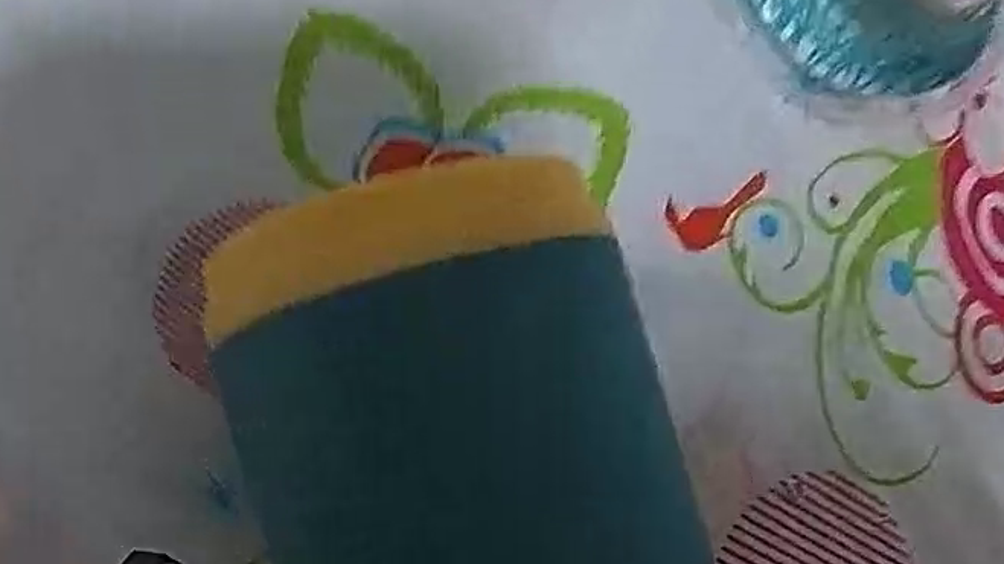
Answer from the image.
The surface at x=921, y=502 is 0.00 m above the table.
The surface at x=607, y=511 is 0.05 m above the table.
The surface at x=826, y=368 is 0.00 m above the table.
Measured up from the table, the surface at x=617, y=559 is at 0.05 m.
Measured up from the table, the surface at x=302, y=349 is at 0.05 m.
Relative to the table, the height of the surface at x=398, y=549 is 0.05 m.
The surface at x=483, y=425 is 0.06 m above the table.
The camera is 0.17 m above the table.
